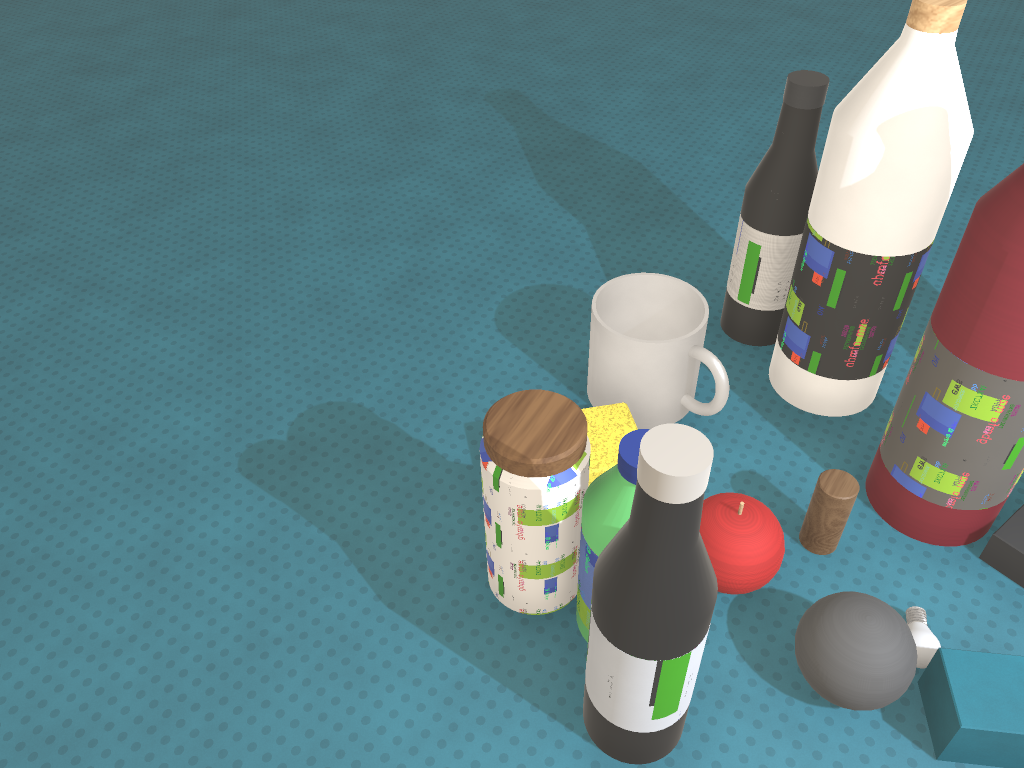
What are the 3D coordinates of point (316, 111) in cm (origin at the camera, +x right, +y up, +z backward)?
(-26.2, 36.5, -112.7)

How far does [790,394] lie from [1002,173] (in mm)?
504

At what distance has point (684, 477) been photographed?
0.34 meters

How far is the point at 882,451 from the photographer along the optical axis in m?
0.60

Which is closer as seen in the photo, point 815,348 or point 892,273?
point 892,273

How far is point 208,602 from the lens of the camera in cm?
56.6

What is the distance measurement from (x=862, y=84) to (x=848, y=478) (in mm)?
257

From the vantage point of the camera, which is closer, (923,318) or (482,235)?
(923,318)

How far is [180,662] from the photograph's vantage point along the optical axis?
21.00 inches

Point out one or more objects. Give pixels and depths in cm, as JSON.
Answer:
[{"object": "mug", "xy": [651, 365], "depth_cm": 63.2}, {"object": "jar", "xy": [534, 498], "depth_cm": 46.8}]

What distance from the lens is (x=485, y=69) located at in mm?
1220

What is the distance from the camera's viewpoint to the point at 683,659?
408 mm

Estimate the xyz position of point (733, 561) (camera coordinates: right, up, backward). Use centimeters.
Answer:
(13.8, -11.1, -52.4)

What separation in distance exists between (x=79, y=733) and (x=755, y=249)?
58.9 centimetres

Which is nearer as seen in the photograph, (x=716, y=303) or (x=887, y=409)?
(x=887, y=409)

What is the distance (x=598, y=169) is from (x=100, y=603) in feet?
2.29

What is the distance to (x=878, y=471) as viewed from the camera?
1.975 ft

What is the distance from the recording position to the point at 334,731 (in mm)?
498
